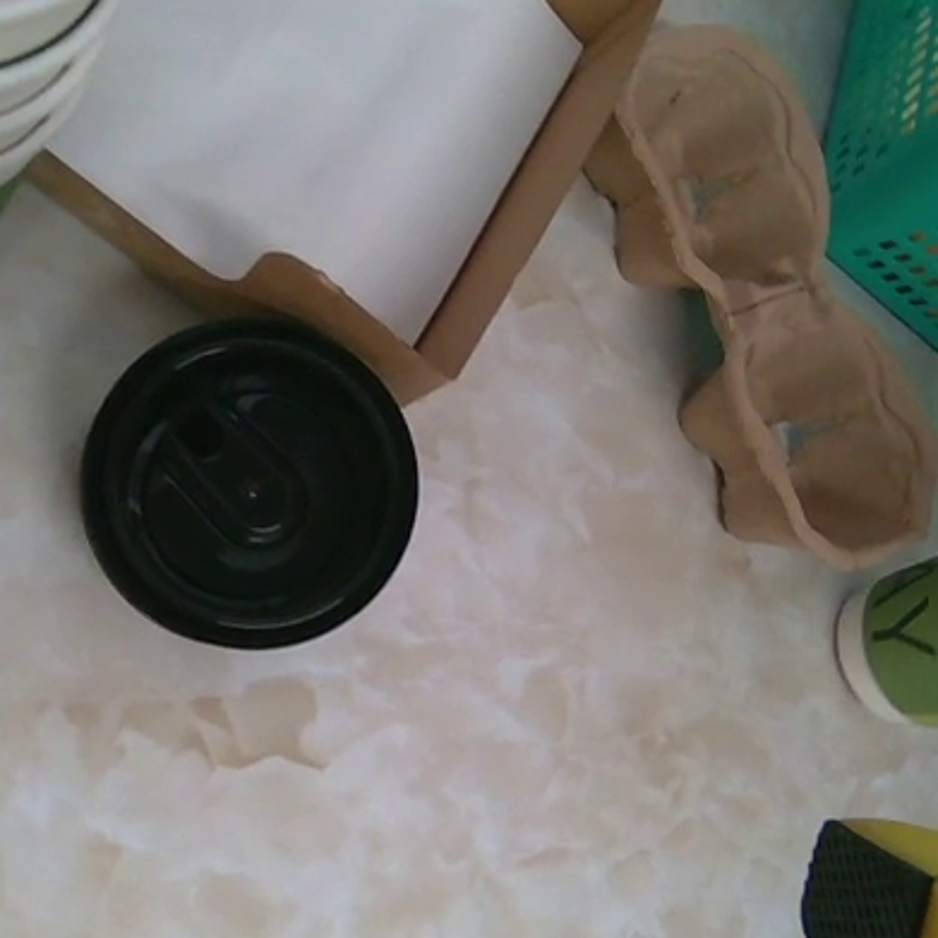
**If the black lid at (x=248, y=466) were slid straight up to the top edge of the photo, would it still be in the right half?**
no

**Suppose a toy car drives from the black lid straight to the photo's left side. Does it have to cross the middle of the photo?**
no

